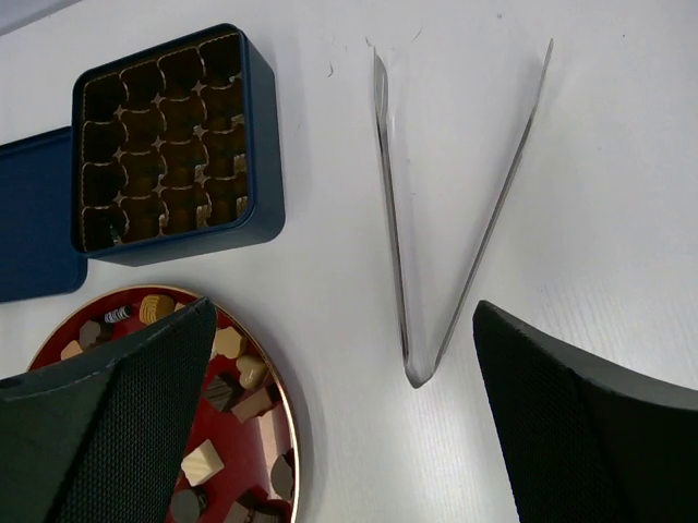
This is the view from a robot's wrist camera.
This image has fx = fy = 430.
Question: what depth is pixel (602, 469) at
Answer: 7.6 centimeters.

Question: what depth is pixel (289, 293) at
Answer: 36.9 centimeters.

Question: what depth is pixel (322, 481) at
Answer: 33.4 centimeters.

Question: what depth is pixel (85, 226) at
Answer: 38.3 centimeters.

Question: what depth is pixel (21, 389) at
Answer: 7.5 centimeters.

